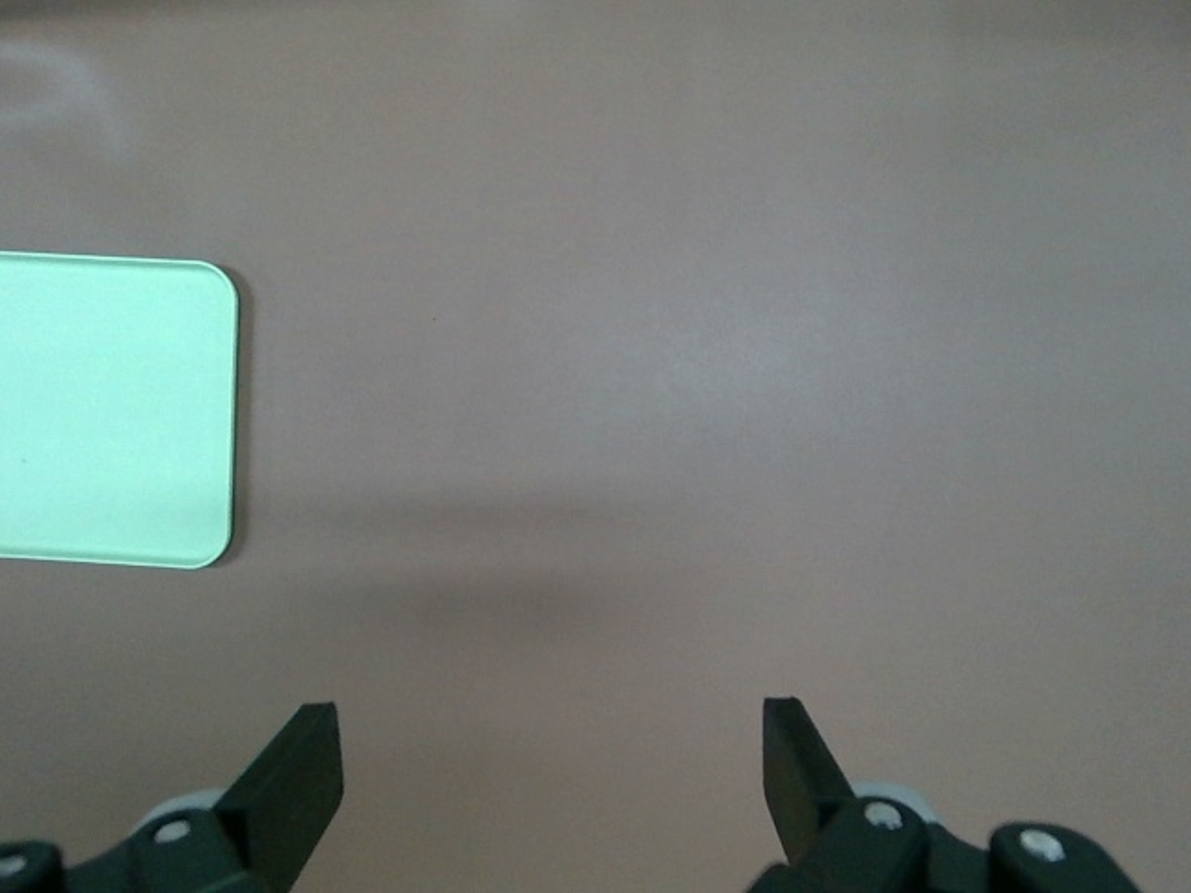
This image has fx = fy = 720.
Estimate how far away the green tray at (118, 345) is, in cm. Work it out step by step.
Real size ~ 26.5 cm
Edges: (111, 563), (119, 260)
Size in the image = sqrt((119 - 111)**2 + (563 - 260)**2) = 303 px
Distance from the camera = focal length * real size / size in the image = 720 * 26.5 / 303 = 63.0 cm
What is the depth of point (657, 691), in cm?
62.1
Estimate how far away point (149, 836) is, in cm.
10.2
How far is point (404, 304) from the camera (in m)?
0.614
